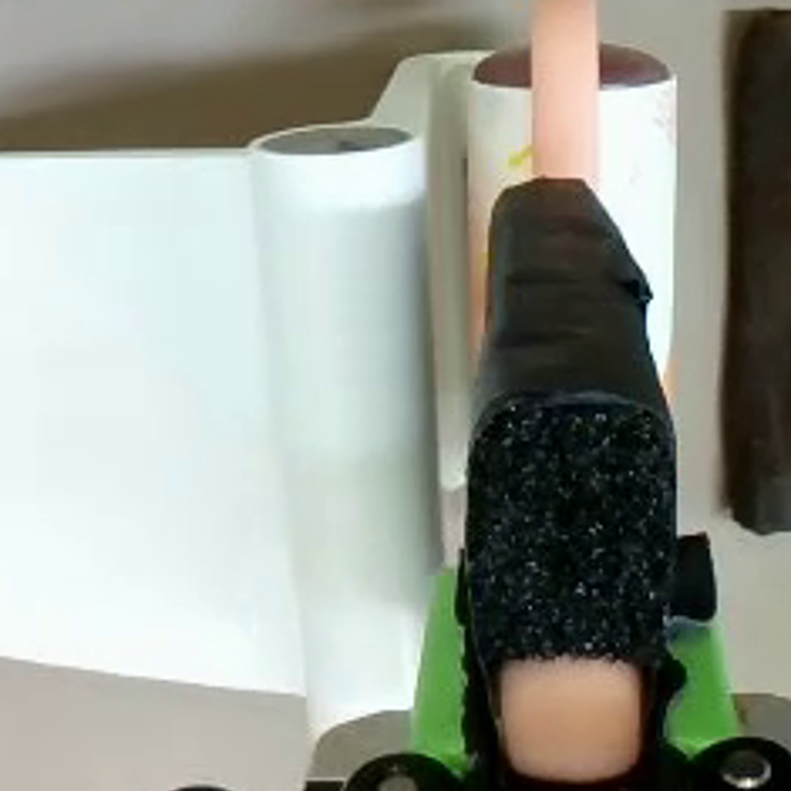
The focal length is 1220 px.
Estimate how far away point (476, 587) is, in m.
0.107
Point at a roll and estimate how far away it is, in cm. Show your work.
Position in the image: (338, 190)
Opposite edges: (279, 432), (433, 426)
Size in the image = √((433 − 279)² + (432 − 426)²) = 154 px
True size ≈ 2.3 cm
Depth = focal length × true size / size in the image = 1220 × 2.3 / 154 = 18.2 cm
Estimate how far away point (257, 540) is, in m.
0.202
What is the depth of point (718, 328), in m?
0.378
